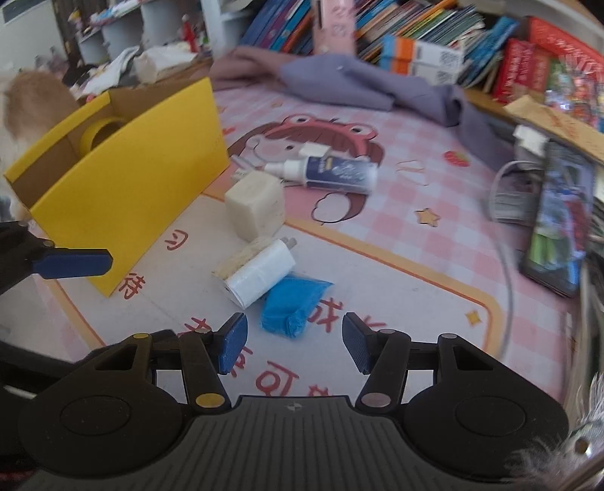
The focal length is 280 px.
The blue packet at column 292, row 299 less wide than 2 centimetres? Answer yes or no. No.
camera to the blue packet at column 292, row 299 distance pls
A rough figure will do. 19 centimetres.
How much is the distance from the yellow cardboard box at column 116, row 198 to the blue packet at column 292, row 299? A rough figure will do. 17 centimetres.
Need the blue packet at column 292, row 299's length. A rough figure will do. 5 centimetres.
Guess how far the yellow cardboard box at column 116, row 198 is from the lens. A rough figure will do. 20 centimetres.
